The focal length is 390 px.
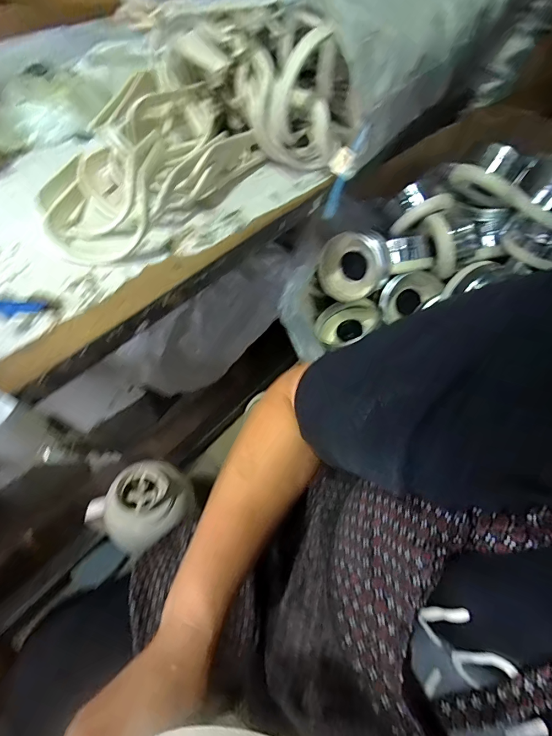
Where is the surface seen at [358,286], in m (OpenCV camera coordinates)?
(0.200, -0.197, 0.933)

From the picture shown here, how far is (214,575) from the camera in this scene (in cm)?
28.5

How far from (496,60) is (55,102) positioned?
1.017m

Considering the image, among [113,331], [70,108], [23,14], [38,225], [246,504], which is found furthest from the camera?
[23,14]

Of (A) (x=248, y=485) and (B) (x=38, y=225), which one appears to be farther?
(B) (x=38, y=225)

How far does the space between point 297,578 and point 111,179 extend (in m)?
0.605

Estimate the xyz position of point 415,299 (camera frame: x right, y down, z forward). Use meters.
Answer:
(0.340, -0.166, 0.944)

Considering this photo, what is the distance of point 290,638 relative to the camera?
0.378m

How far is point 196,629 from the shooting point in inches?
10.20

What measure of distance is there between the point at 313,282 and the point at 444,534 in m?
0.729

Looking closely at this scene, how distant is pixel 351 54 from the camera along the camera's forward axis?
1.848 feet

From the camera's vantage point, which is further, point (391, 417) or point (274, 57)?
point (274, 57)

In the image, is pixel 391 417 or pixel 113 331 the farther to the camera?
pixel 113 331

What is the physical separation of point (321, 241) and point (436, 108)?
0.344 m

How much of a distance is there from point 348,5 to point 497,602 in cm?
82.3

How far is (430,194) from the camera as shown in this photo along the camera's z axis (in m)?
0.926

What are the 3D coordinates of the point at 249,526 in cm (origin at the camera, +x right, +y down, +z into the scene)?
(-2.1, 12.8, 31.3)

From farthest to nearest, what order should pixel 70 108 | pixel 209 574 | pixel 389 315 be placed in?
pixel 389 315 > pixel 70 108 > pixel 209 574

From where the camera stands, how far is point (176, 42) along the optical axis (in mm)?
668

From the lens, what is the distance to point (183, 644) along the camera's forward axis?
251 millimetres

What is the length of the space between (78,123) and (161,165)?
230mm

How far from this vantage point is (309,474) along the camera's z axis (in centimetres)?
34.8

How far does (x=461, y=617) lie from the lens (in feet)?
0.658
